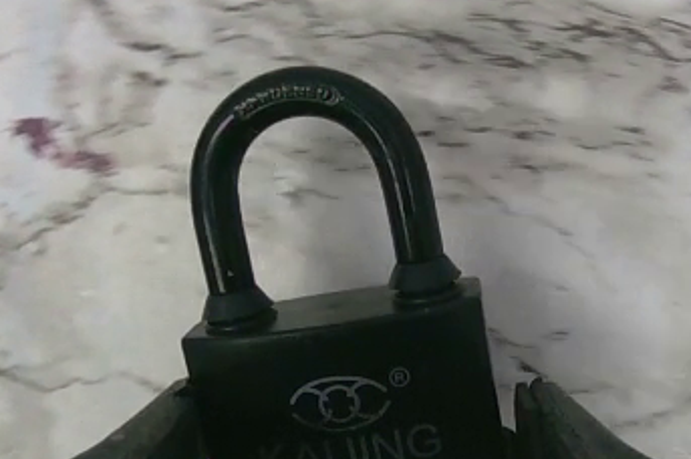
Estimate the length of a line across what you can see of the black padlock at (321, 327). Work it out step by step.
Actual size ≈ 5.0 cm
Edge pixels: (184, 349), (480, 302)
Size in pixels = √((480 − 184)² + (349 − 302)²) = 300 px
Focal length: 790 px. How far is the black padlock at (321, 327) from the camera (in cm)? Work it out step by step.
Depth = focal length × actual size / size in pixels = 790 × 5.0 / 300 = 13.2 cm
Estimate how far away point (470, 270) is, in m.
0.169
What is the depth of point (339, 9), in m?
0.159
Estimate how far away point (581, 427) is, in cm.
11.7
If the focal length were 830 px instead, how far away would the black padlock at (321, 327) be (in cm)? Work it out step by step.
Depth = focal length × actual size / size in pixels = 830 × 5.0 / 300 = 13.8 cm
